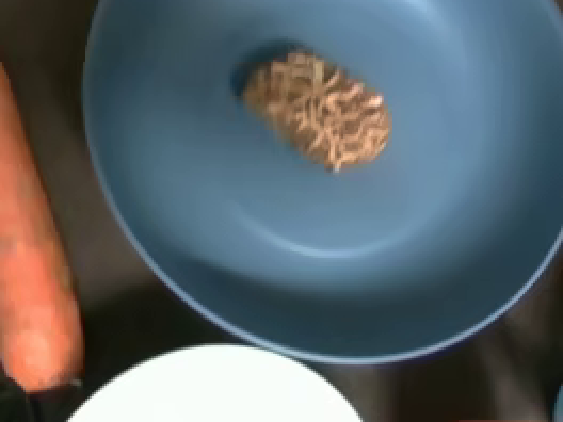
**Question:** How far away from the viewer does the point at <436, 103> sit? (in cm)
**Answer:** approx. 32.1 cm

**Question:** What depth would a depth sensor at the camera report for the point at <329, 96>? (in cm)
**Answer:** approx. 28.5 cm

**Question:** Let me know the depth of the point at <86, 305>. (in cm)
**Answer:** approx. 28.4 cm

